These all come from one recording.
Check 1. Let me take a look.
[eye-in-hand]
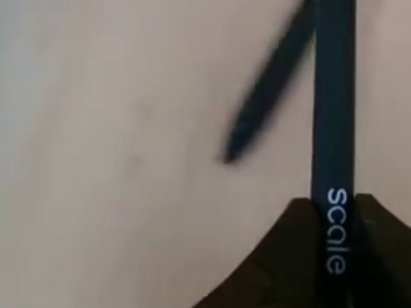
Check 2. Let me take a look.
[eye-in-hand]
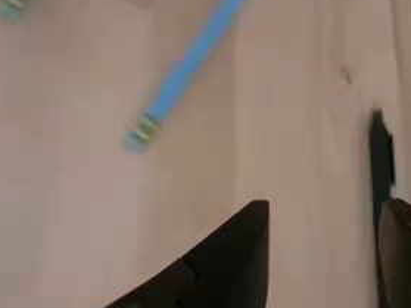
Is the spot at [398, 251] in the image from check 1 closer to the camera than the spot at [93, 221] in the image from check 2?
Yep
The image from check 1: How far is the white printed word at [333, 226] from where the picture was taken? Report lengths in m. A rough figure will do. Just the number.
0.09
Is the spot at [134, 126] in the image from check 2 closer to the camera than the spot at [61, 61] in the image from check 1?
Nope
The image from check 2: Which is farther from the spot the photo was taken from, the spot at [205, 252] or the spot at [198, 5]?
spot at [198, 5]
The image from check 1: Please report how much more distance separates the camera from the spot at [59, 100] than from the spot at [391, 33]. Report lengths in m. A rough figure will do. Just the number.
0.02
